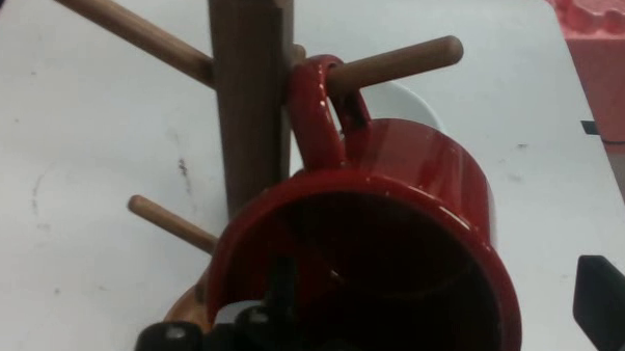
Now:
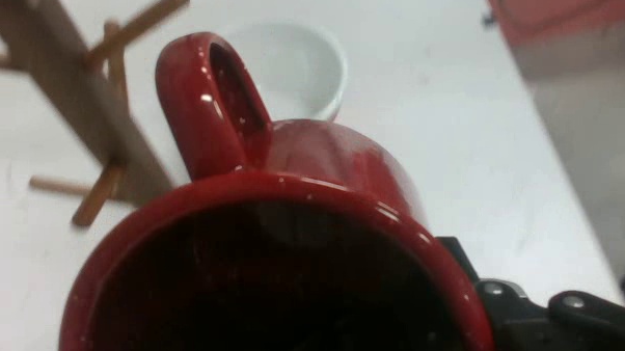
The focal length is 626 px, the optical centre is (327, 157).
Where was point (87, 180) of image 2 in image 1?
[124, 212]
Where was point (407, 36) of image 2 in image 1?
[500, 126]
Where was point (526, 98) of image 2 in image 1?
out of view
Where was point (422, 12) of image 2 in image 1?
[517, 103]
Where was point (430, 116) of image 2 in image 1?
[521, 219]
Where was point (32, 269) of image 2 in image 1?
[41, 306]
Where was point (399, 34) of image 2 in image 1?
[491, 121]
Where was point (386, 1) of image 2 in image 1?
[480, 84]
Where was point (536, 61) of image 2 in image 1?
hidden
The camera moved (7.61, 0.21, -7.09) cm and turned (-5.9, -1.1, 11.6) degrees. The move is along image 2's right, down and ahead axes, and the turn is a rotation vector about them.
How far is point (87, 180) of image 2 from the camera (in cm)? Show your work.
Same point in image 1: (124, 212)
Lens distortion: small
With the camera's turn undone = (124, 212) rotated by (5.9, 1.1, -11.6) degrees = (147, 186)
Shift in x = 147 − 87 = 60 px
Pixels from centre = 147 − 327 = -180 px
Depth = (focal length × move right − pixels from centre × move ahead) ÷ shift = (626 × 7.61 − (-180) × (-7.09)) ÷ 60 = (4763.86 − 1276.2) ÷ 60 = 3487.66 ÷ 60 = 58.1 cm
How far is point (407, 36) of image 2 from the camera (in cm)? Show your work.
Same point in image 1: (500, 126)
Lens distortion: small
With the camera's turn undone = (500, 126) rotated by (5.9, 1.1, -11.6) degrees = (499, 25)
Shift in x = 499 − 407 = 92 px
Pixels from centre = 499 − 327 = 172 px
Depth = (focal length × move right − pixels from centre × move ahead) ÷ shift = (626 × 7.61 − 172 × (-7.09)) ÷ 92 = (4763.86 − (-1219.48)) ÷ 92 = 5983.34 ÷ 92 = 65.0 cm
